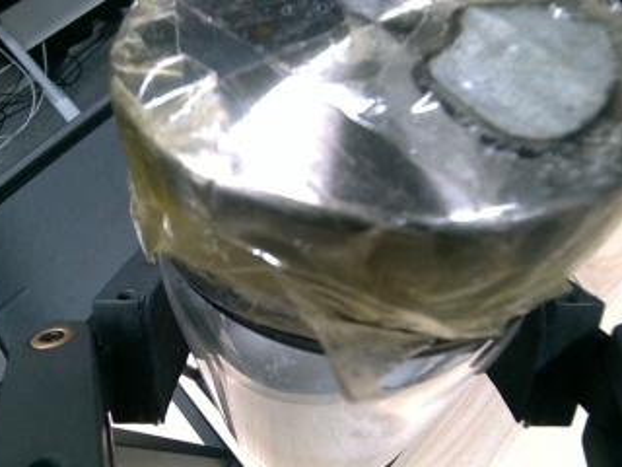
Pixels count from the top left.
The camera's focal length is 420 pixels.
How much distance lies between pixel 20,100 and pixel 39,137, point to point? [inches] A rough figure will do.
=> 13
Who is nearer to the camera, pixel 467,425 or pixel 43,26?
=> pixel 467,425
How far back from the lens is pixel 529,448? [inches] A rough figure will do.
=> 16
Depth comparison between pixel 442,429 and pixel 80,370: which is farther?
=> pixel 442,429
